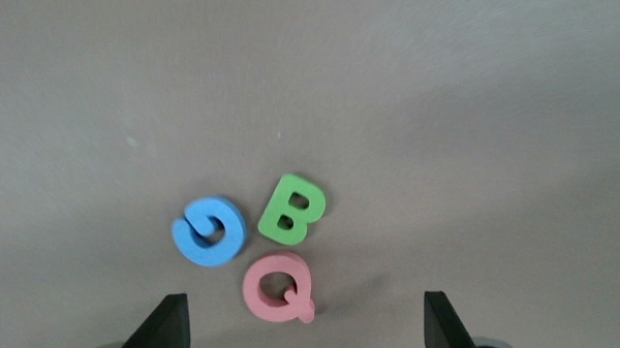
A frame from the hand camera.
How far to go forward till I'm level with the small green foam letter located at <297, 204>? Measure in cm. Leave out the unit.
3.1
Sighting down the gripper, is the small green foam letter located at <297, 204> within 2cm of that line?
no
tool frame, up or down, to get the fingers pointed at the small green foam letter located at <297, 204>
up
